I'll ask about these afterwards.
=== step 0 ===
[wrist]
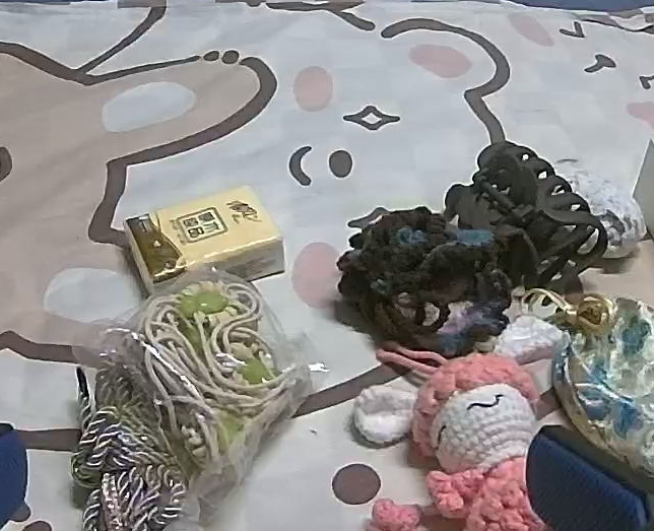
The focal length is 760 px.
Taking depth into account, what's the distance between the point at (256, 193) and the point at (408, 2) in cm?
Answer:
26 cm.
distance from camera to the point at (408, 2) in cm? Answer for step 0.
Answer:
60 cm.
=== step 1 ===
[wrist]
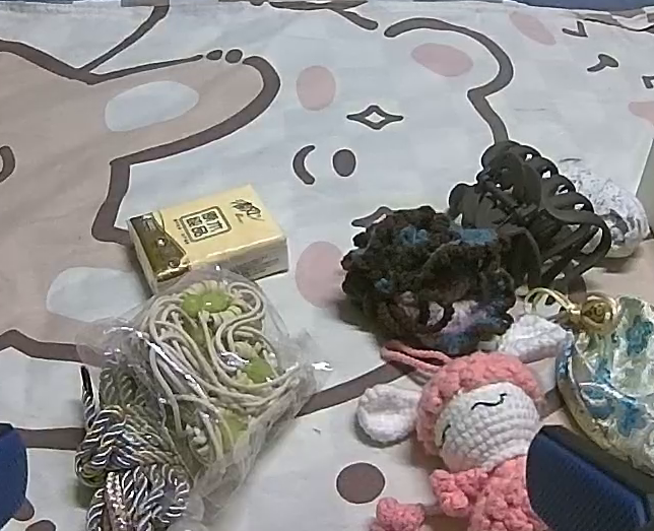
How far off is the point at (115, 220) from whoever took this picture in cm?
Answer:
43 cm.
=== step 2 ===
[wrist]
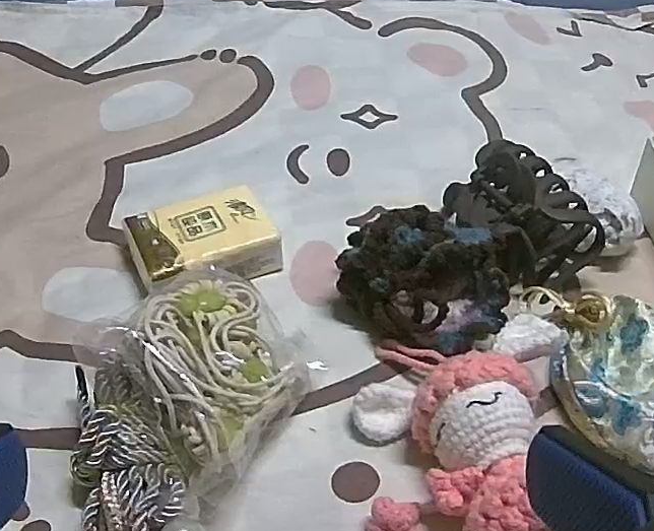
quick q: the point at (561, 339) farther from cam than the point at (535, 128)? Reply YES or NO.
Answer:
NO.
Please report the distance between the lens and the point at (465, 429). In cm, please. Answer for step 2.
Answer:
30 cm.
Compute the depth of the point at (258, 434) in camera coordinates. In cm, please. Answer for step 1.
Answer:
31 cm.
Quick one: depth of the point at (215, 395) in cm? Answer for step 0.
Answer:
30 cm.
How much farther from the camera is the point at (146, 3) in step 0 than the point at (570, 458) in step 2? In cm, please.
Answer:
46 cm.
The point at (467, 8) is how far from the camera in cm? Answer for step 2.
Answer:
60 cm.
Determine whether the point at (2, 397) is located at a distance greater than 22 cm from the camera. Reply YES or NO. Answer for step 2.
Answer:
YES.
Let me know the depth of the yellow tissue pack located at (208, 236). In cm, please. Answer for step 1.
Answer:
39 cm.
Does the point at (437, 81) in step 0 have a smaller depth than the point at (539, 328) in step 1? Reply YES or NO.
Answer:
NO.
